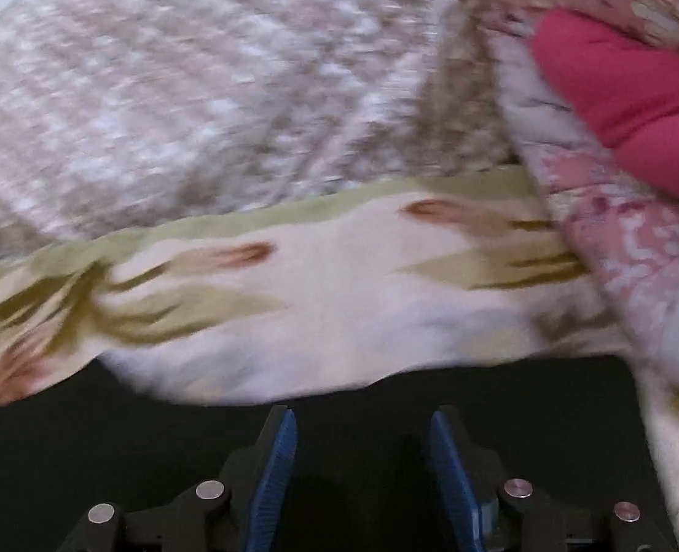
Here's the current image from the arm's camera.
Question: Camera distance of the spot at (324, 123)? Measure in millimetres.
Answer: approximately 416 millimetres

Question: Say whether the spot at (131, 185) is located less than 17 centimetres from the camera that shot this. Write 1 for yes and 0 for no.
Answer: 0

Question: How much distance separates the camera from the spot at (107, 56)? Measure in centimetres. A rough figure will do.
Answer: approximately 38 centimetres

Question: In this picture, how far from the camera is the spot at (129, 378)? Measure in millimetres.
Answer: approximately 220 millimetres

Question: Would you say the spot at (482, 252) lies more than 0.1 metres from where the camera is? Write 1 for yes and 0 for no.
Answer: 1

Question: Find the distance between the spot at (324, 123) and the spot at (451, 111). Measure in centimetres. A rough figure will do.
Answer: approximately 15 centimetres

